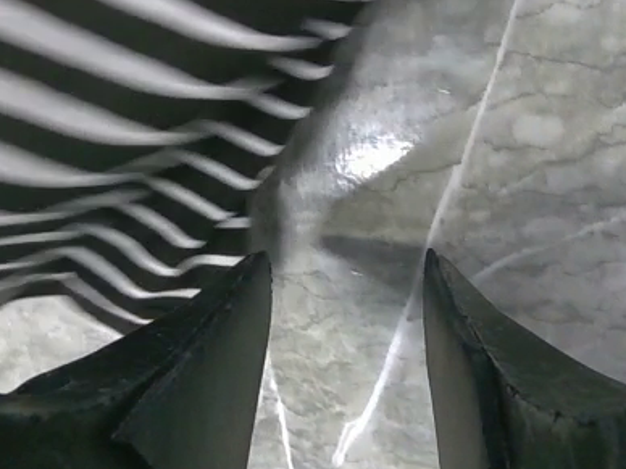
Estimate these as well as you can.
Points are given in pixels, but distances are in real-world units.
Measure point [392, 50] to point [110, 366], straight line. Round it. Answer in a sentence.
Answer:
Point [110, 366] lies at a distance from point [392, 50] of about 0.09 meters.
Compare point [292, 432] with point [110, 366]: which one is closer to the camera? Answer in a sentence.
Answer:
Depth-wise, of point [292, 432] and point [110, 366], the nearer is point [110, 366].
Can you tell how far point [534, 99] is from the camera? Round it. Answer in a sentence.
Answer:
The depth at point [534, 99] is 0.12 meters.
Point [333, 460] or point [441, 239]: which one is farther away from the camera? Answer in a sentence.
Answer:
Comparing how far point [333, 460] and point [441, 239] are from the camera, the farther is point [333, 460].
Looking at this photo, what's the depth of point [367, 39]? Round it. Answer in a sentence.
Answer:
Looking through the camera, point [367, 39] is about 0.14 meters away.
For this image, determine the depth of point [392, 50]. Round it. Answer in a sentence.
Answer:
The depth at point [392, 50] is 0.14 meters.
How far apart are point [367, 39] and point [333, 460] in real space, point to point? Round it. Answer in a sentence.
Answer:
The direct distance between point [367, 39] and point [333, 460] works out to 0.12 meters.
